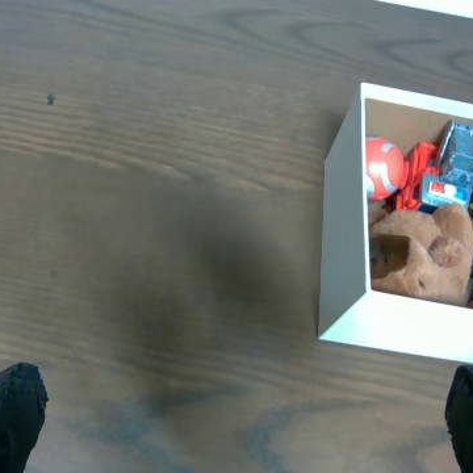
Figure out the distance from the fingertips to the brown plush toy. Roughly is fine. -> 24 cm
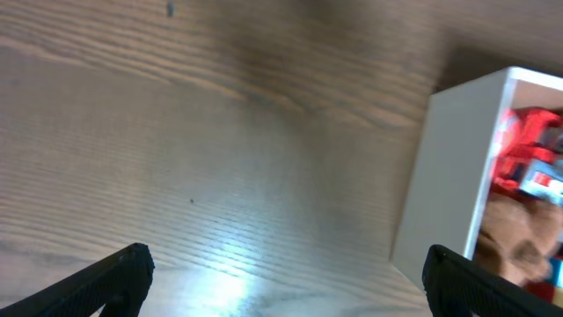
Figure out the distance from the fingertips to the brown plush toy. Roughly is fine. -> 23 cm
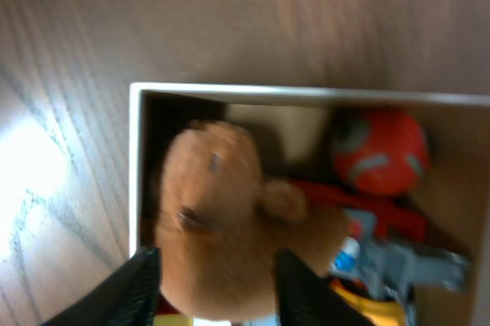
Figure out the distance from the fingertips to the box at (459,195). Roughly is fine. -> 16 cm
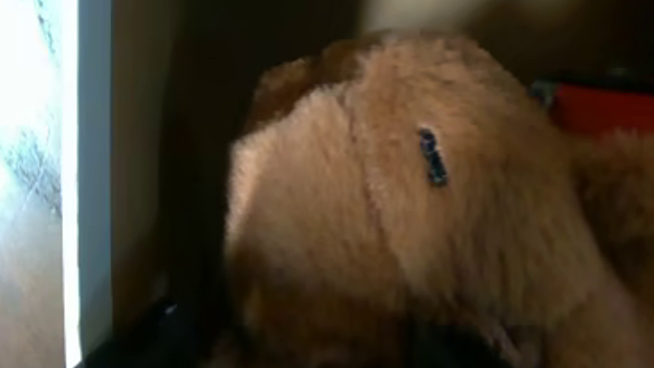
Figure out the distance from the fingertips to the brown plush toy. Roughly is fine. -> 5 cm
